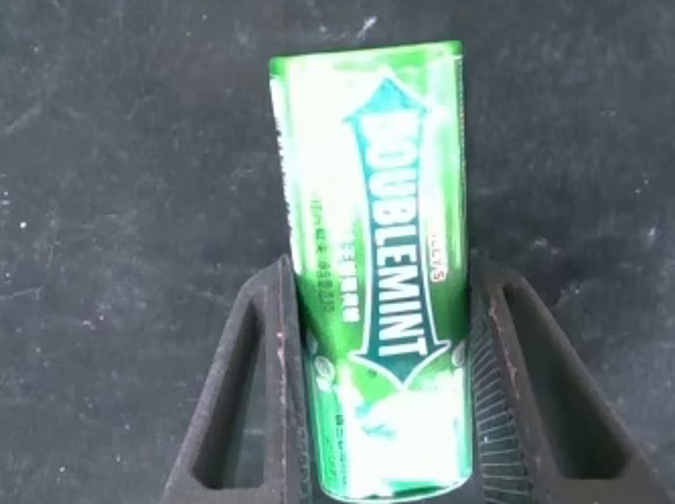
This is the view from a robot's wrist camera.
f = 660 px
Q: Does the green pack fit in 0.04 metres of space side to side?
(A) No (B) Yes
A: B
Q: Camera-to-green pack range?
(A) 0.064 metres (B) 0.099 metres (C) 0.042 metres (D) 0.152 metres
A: B
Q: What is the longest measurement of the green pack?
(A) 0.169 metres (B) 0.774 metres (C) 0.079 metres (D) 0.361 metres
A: C
